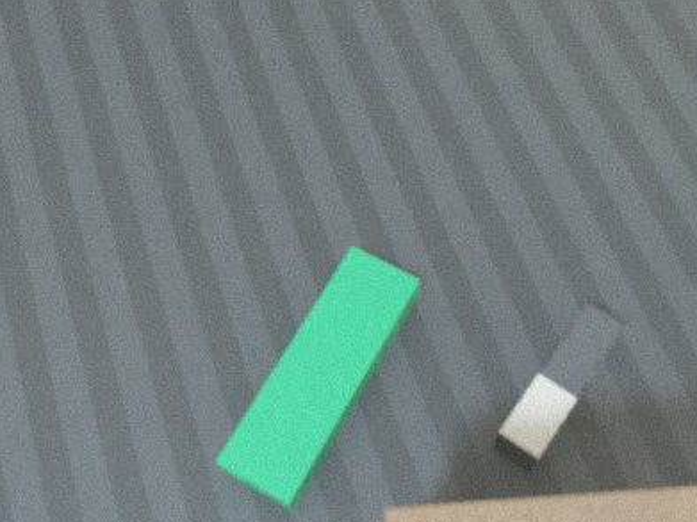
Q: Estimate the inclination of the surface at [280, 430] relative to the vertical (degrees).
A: 90
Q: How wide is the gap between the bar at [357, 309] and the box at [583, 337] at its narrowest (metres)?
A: 0.05
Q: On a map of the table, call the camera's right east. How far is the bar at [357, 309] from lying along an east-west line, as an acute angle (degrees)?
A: 60
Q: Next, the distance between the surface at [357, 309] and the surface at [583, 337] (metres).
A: 0.08
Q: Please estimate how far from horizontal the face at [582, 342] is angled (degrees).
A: 0
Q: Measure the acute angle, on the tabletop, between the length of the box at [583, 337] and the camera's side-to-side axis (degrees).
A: 53
